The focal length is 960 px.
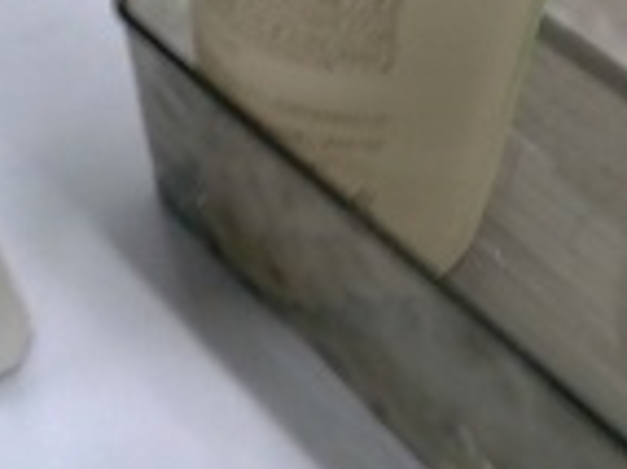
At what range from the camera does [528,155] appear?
0.293m

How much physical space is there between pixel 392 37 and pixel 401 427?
0.333ft

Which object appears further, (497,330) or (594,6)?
(594,6)

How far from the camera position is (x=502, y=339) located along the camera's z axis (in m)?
0.170

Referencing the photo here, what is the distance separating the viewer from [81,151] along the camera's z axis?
0.952ft

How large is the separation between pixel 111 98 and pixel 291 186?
124 mm

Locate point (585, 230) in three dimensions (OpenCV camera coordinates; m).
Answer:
(0.079, -0.002, 0.279)

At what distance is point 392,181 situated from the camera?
0.209 metres

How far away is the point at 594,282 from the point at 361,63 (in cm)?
12.2

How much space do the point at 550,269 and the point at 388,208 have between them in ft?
0.247

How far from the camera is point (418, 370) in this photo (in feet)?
0.672

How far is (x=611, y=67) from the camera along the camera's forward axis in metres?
0.313

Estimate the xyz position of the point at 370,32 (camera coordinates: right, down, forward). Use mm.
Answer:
(10, -37, 173)

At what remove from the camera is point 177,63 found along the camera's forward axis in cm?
20.9

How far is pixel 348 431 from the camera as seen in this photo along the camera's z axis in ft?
0.794

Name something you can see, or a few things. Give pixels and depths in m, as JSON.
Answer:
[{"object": "metal tray", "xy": [589, 313], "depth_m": 0.263}]

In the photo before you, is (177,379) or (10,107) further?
(10,107)

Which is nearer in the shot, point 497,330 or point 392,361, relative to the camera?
point 497,330
